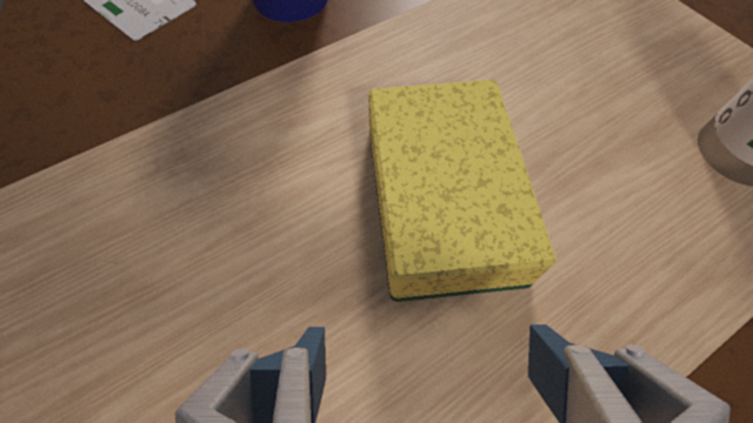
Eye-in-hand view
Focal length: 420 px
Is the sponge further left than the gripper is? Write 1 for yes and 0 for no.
0
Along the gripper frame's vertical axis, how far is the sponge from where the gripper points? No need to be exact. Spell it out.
Five centimetres up
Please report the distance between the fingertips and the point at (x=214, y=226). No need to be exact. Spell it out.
Fourteen centimetres
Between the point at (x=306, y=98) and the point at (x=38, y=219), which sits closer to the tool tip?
The point at (x=306, y=98)
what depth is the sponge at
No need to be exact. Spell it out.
Twenty centimetres
